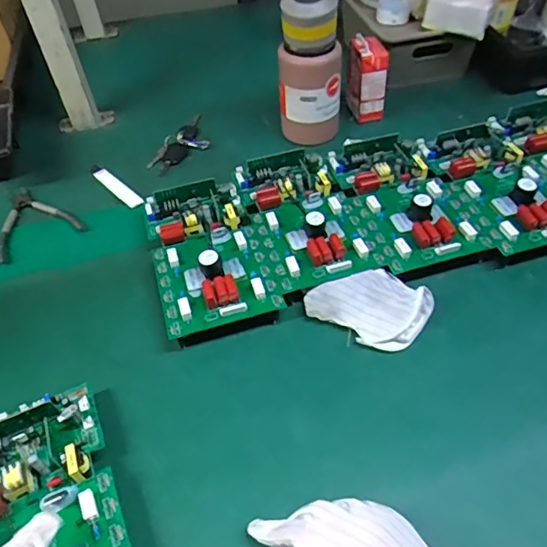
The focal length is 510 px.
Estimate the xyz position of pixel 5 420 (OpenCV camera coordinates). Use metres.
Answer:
(-0.238, 0.131, 0.451)

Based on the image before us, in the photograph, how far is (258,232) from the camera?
1.993ft

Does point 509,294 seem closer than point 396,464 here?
No

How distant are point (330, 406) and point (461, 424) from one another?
12.2 cm

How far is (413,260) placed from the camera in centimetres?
57.0

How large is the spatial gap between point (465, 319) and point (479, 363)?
0.161ft

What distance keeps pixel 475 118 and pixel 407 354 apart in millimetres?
426

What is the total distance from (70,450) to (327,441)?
0.736 ft

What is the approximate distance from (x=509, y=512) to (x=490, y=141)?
458 millimetres

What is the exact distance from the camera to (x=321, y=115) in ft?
2.399

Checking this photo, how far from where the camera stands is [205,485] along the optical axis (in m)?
0.453

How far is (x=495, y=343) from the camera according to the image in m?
0.523

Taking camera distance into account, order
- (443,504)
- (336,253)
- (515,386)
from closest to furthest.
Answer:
(443,504) < (515,386) < (336,253)

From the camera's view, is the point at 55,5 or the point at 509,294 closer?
the point at 509,294

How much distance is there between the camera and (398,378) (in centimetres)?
49.9

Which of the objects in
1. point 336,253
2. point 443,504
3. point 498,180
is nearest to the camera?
point 443,504

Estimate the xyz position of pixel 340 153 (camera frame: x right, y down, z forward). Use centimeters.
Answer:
(8.9, -16.0, 67.6)

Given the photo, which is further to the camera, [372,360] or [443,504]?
[372,360]

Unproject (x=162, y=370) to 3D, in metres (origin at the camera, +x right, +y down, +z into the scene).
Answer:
(-0.115, 0.101, 0.529)

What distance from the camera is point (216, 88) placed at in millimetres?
853

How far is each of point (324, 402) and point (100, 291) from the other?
27.5 cm

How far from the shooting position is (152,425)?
49.3 cm

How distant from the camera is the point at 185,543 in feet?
1.359
